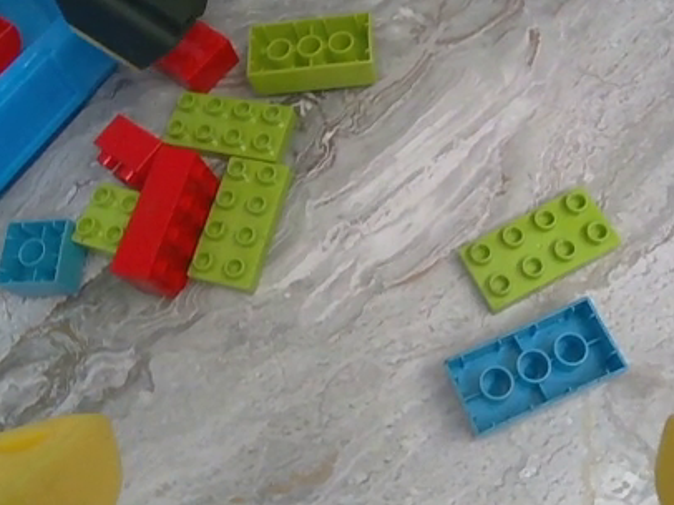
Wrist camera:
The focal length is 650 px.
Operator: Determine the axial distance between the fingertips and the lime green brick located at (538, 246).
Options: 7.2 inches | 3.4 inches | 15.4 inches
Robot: 7.2 inches
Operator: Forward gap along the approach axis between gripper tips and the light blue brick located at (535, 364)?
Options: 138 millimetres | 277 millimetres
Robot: 138 millimetres
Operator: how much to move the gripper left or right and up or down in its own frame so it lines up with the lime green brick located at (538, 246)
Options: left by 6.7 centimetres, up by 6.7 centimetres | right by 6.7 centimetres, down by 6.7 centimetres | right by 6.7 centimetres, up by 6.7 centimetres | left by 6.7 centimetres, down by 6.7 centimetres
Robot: right by 6.7 centimetres, down by 6.7 centimetres
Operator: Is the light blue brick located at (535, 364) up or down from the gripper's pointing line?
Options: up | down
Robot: down
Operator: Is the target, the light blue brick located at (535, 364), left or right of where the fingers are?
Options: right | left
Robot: right
